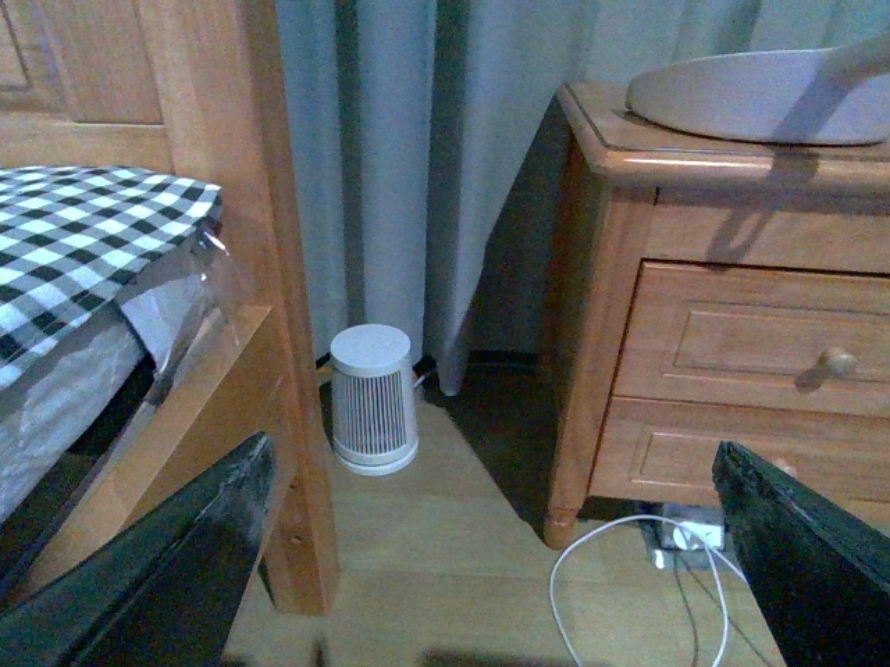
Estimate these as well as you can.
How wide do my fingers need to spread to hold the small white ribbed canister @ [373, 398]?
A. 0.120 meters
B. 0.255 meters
A. 0.120 meters
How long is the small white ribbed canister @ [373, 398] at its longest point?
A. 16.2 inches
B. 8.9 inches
B. 8.9 inches
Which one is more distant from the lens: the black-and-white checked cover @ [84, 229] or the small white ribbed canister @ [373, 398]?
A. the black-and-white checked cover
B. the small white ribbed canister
B. the small white ribbed canister
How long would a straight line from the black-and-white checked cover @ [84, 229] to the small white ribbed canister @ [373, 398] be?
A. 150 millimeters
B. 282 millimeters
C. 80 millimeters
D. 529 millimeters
D. 529 millimeters
